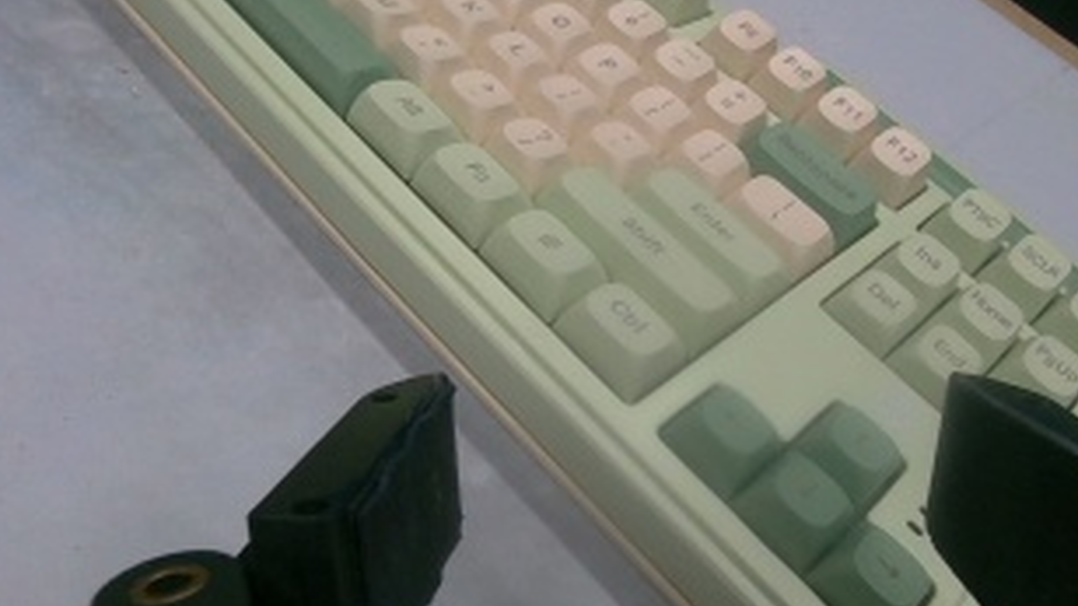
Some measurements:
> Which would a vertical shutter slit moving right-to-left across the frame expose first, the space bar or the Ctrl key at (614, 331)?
The Ctrl key
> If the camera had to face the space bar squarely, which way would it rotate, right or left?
Left
